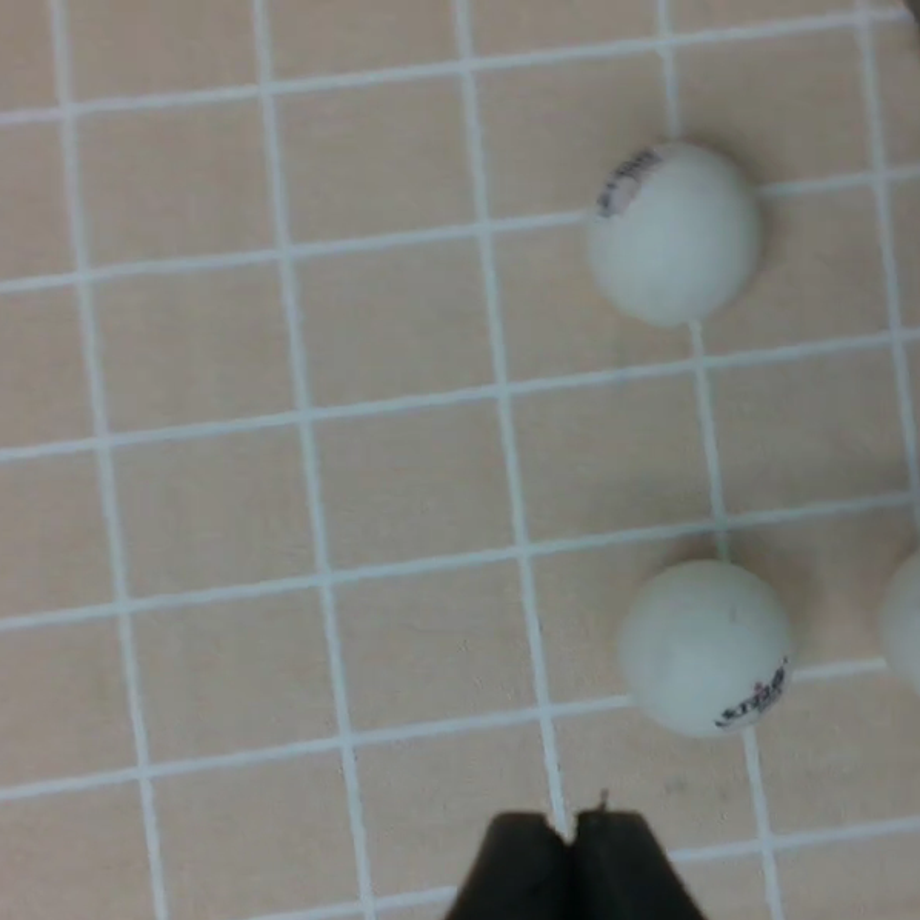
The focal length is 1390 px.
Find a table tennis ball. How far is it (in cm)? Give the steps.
Pixel: (677, 225)
Endpoints: (646, 320), (706, 149)
Size in pixels = sqrt((706 - 646)^2 + (320 - 149)^2) = 181 px
Real size: about 3.8 cm
Distance from the camera = focal length * real size / size in pixels = 1390 * 3.8 / 181 = 29.2 cm
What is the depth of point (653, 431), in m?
0.33
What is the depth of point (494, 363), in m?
0.33
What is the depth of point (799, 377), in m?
0.34
